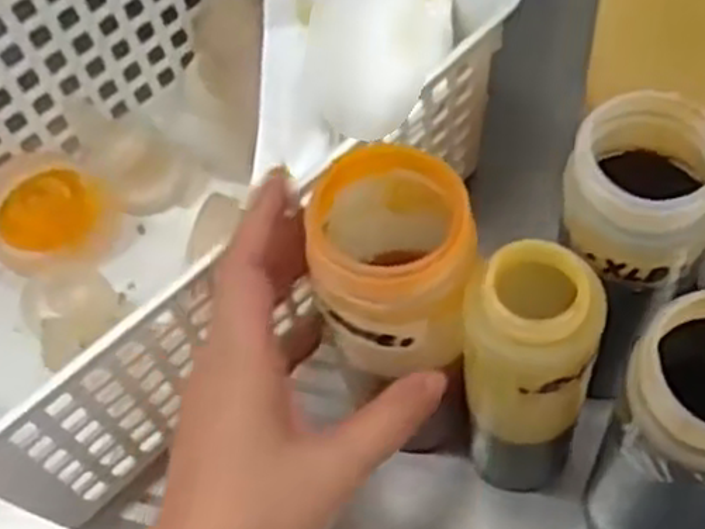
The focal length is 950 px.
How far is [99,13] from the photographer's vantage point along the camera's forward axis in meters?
0.479

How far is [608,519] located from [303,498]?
153mm

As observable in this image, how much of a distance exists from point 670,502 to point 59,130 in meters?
0.341

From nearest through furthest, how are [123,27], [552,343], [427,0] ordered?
[552,343] < [427,0] < [123,27]

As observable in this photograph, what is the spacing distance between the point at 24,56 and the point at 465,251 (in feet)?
0.807

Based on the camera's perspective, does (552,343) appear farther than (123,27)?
No

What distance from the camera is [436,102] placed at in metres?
0.411

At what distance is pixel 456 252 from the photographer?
1.027 feet

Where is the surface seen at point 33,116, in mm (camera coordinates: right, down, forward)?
(-143, -66, 486)

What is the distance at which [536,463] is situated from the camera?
16.09 inches

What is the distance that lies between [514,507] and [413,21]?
279mm

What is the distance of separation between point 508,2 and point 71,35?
0.203m

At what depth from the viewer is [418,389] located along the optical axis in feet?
1.102

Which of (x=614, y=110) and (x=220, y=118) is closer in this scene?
(x=614, y=110)

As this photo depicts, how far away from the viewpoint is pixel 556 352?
0.307 meters

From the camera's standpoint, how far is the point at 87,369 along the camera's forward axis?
35.0 cm

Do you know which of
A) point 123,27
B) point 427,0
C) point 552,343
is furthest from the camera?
point 123,27

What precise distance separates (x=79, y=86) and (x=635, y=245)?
289 mm

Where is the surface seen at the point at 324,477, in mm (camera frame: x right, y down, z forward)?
(-8, 70, 309)

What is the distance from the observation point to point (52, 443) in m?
0.367

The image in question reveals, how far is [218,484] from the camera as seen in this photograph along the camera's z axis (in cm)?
30.6

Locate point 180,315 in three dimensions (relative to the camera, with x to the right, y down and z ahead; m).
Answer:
(-0.062, 0.021, 0.376)

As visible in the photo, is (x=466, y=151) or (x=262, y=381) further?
(x=466, y=151)
